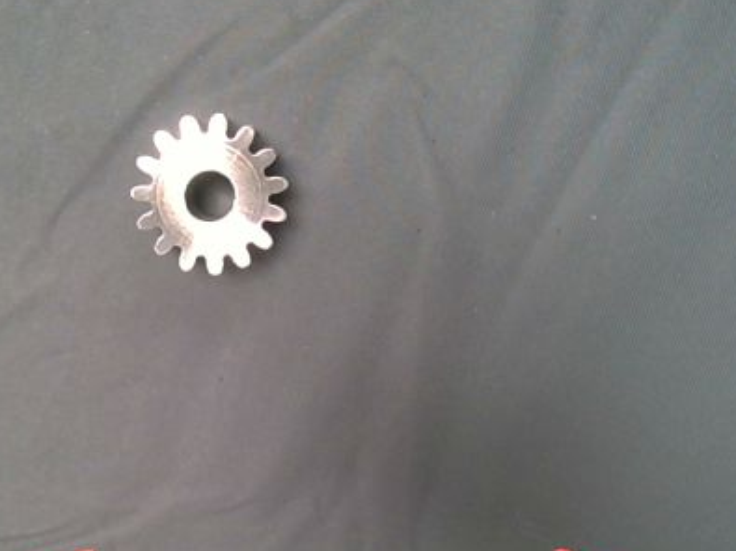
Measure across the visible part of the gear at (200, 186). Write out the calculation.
Physical size ≈ 4.9 cm
Opposite edges: (155, 137), (256, 246)
Size in pixels = √((256 - 155)² + (246 - 137)²) = 149 px
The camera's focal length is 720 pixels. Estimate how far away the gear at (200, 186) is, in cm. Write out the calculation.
Depth = focal length × physical size / size in pixels = 720 × 4.9 / 149 = 23.7 cm
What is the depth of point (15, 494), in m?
0.293
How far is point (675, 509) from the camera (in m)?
0.282
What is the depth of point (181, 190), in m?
0.243
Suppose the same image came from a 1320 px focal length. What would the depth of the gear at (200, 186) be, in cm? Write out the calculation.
Depth = focal length × physical size / size in pixels = 1320 × 4.9 / 149 = 43.4 cm
